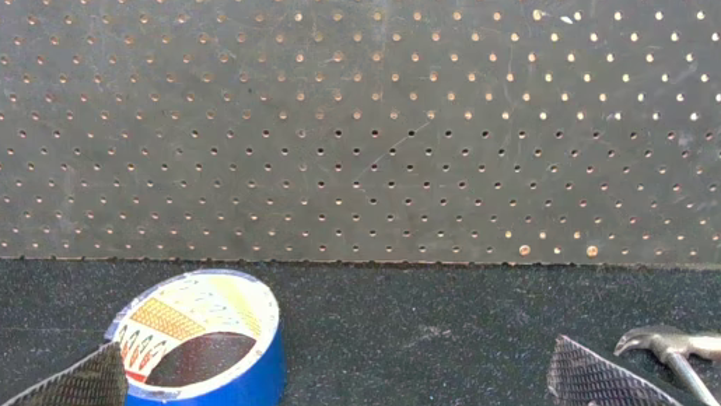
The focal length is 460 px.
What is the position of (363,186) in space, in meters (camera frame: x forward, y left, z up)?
(0.338, -0.002, 0.012)

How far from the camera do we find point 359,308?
0.319 m

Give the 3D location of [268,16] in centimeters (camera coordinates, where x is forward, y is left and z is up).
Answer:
(29.5, 6.0, 12.1)

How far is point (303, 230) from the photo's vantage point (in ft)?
1.149

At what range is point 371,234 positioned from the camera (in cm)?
35.1

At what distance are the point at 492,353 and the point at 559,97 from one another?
17.5cm

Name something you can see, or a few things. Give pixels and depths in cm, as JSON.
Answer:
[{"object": "hammer", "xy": [674, 352], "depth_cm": 27.7}, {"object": "pegboard", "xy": [340, 115], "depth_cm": 31.8}, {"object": "tape roll", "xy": [202, 359], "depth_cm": 27.9}]

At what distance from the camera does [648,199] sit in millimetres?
341

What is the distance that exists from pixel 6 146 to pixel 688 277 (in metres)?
0.518

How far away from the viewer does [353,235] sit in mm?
352

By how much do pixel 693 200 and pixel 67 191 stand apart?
0.465 metres

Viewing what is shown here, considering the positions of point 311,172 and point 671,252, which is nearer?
point 311,172

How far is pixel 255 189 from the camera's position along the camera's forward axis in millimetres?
338

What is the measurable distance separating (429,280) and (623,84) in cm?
18.7

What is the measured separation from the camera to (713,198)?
1.120 feet

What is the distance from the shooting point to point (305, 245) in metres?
0.355

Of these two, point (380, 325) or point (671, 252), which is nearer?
point (380, 325)

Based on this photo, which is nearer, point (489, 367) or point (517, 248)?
point (489, 367)
